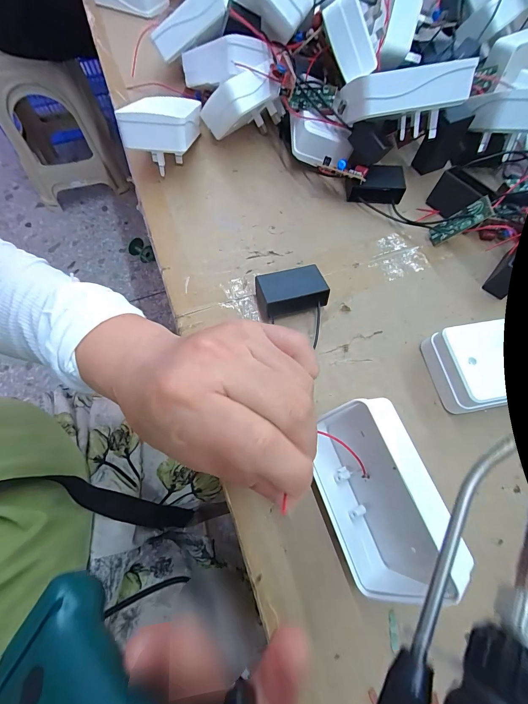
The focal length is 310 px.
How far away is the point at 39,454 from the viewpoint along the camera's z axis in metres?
0.270

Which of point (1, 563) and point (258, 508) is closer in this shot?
point (258, 508)

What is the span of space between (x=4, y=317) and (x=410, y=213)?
0.331 metres

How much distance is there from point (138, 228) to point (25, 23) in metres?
0.612

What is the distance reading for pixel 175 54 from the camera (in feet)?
1.035

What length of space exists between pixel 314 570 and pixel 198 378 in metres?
0.130

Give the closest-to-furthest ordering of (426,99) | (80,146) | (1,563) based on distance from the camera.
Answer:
(1,563)
(426,99)
(80,146)

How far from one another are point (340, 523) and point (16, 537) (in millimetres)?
234

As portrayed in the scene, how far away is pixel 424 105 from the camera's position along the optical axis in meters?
0.237

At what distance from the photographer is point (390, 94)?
227 millimetres

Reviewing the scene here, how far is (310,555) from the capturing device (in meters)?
0.171

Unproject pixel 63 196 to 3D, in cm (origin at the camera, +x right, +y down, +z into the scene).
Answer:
(-86.9, -67.2, 132.7)

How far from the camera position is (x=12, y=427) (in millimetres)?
279

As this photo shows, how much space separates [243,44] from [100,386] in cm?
29.8

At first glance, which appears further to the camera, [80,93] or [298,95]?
[80,93]

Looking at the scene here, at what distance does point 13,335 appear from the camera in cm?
19.7

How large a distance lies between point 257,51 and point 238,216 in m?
0.138

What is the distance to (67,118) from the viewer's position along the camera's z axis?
132.8 cm

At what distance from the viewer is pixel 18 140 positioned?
1.107 meters

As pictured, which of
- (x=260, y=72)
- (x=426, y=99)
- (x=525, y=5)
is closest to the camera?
(x=426, y=99)

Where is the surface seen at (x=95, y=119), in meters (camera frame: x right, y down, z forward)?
(-0.652, -0.899, 1.187)

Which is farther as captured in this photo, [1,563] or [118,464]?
[118,464]

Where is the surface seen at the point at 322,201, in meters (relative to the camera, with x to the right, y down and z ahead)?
(0.054, -0.137, 0.281)
